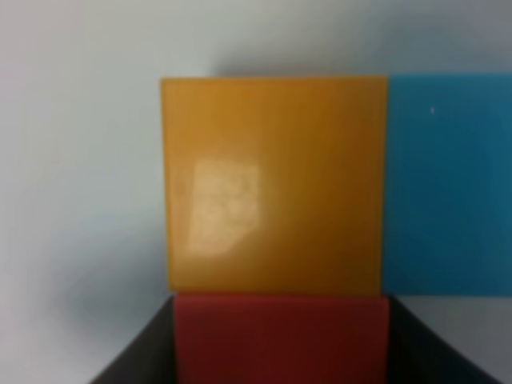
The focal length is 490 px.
Prompt: Hey, can you tell me if the matte orange cube near [274, 160] is narrower than 20 mm?
Response: Nope.

Prompt: Tell me whether the matte orange cube near [274, 160] needs to go down or up in the image to reach the red block near [237, 339].
Response: Down.

